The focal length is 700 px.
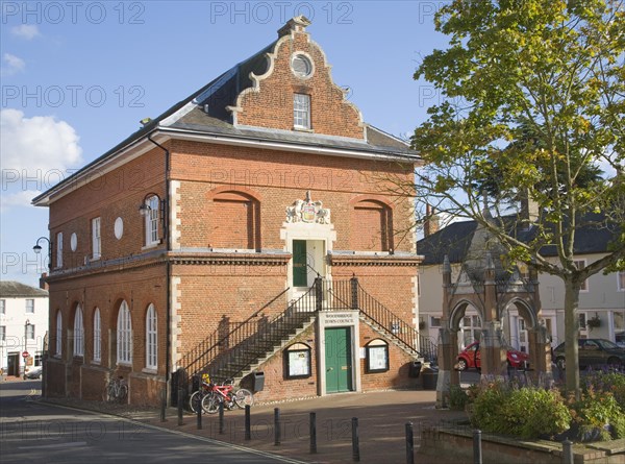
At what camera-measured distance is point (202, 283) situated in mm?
22609

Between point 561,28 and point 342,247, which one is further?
point 342,247

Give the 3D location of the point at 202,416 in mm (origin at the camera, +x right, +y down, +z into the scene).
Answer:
(-3089, 5183, 19641)

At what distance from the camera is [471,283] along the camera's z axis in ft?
59.9

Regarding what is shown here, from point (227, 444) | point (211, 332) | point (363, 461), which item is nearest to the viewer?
point (363, 461)

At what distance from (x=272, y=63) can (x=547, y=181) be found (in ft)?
39.6

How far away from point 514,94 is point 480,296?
6197mm

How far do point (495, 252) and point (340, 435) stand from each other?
6.63m

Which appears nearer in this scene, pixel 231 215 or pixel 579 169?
pixel 579 169

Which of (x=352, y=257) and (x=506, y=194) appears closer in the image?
(x=506, y=194)

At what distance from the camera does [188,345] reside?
72.8 ft

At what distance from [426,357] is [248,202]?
961 cm

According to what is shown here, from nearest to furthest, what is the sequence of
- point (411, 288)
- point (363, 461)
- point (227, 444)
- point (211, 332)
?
point (363, 461), point (227, 444), point (211, 332), point (411, 288)

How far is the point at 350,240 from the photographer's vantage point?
2602cm

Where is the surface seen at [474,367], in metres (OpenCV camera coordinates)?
(7.69, 6.43, 33.16)

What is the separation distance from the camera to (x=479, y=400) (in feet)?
42.1

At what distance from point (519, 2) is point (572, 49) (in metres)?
1.35

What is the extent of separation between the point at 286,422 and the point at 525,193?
8.41 m

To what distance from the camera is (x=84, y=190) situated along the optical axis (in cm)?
3045

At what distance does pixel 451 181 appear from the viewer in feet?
45.8

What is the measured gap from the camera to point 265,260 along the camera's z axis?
2392 centimetres

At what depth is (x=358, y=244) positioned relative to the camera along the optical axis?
26.4 metres

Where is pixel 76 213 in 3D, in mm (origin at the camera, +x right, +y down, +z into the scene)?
(-10627, -845, 31469)
